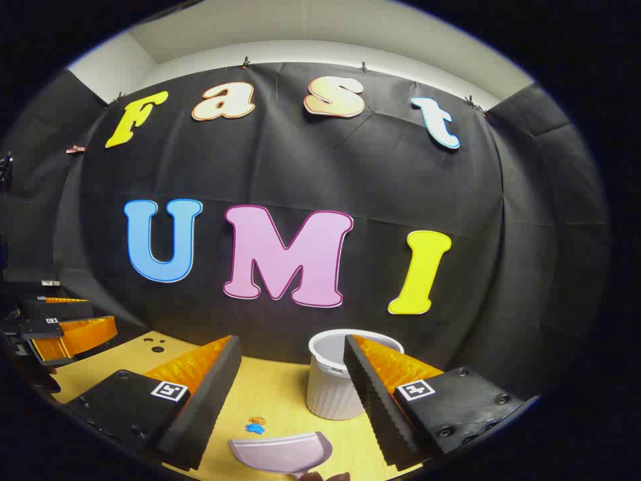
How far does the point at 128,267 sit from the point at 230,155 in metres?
0.52

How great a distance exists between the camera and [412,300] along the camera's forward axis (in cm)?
52.9

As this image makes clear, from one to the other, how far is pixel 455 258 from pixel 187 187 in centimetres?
76.7

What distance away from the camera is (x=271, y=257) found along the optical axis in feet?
1.60

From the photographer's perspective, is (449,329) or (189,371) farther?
(449,329)

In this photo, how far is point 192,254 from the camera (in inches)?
18.88

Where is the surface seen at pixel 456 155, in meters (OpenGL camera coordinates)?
(0.418, 0.285, -0.498)

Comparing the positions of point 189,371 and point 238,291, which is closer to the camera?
point 189,371

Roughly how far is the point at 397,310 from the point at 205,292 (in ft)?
1.73

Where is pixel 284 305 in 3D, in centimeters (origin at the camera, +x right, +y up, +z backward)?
(-9.0, -19.0, -51.7)

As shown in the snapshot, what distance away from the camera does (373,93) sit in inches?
18.24

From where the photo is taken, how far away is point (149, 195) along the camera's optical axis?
451 millimetres

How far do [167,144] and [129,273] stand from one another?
0.48m

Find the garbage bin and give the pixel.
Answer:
(331,374)

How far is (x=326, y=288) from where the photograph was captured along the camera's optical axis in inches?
20.14

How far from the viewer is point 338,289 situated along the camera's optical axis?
0.52 meters

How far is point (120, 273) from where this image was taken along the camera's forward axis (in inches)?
17.99

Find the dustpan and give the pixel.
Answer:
[283, 453]
